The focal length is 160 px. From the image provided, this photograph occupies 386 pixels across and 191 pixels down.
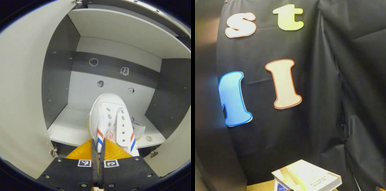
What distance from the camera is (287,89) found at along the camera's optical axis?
916 mm

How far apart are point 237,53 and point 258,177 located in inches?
31.25

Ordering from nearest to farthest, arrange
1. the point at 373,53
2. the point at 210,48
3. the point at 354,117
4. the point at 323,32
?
the point at 210,48 < the point at 373,53 < the point at 354,117 < the point at 323,32

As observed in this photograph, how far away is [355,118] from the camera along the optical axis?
2.863 ft

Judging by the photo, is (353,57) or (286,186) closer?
(286,186)

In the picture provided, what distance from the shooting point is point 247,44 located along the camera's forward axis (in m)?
0.87

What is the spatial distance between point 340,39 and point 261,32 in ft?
1.55

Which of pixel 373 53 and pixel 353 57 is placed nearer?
pixel 373 53

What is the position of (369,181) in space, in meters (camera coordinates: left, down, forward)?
(-0.434, 0.550, 0.693)

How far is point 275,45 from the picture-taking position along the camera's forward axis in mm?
928

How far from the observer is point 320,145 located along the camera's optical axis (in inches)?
36.31

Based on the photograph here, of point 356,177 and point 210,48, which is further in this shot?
point 356,177

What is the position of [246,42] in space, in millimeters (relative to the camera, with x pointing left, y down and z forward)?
(274, -361, 870)

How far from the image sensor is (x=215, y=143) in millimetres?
397

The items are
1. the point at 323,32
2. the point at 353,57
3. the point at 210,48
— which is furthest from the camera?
the point at 323,32

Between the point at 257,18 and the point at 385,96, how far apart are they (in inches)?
36.45

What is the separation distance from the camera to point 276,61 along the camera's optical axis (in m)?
0.92

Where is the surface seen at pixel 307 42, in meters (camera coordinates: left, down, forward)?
(-0.088, -0.404, 1.001)

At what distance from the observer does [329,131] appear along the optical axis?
3.017 feet

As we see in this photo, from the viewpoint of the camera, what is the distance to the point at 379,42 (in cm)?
56.9

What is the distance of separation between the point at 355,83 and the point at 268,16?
754 millimetres

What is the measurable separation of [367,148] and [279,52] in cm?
82.7

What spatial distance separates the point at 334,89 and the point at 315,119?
0.782 ft
